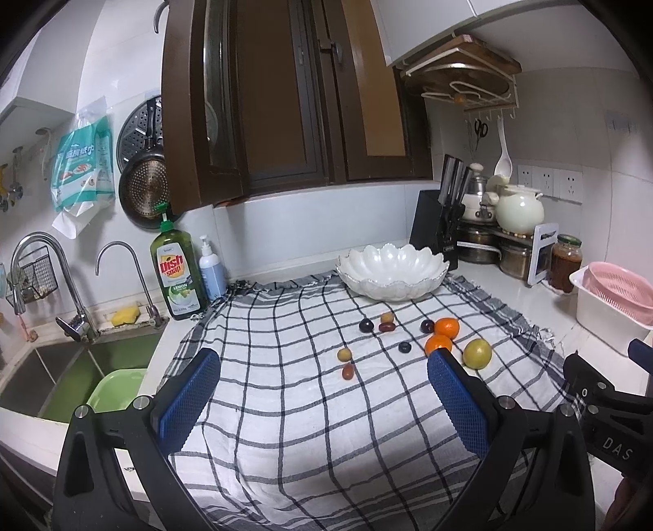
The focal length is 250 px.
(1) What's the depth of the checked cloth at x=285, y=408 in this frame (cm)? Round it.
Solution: roughly 31 centimetres
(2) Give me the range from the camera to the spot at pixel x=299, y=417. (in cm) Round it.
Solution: roughly 30 centimetres
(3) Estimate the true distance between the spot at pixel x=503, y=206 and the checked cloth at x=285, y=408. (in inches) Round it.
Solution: roughly 27 inches
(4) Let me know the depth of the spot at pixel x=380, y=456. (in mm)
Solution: roughly 226 millimetres
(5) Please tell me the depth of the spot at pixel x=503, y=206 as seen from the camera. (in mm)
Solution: roughly 532 millimetres
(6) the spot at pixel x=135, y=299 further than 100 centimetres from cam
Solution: no
